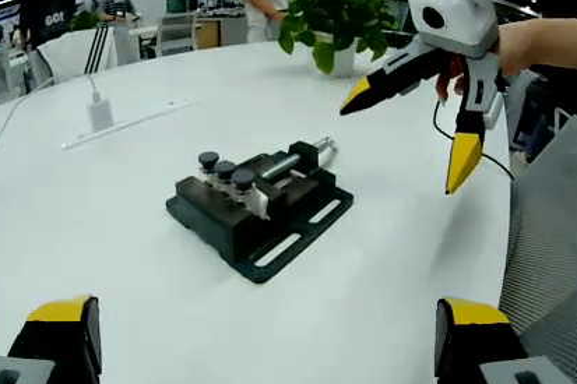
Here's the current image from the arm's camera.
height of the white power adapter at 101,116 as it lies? It's 0.06 metres tall.
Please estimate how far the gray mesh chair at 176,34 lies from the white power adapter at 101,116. They're about 2.85 metres apart.
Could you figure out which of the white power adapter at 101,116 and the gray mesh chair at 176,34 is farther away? It would be the gray mesh chair.
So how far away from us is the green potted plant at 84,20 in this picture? That's 2.23 metres.
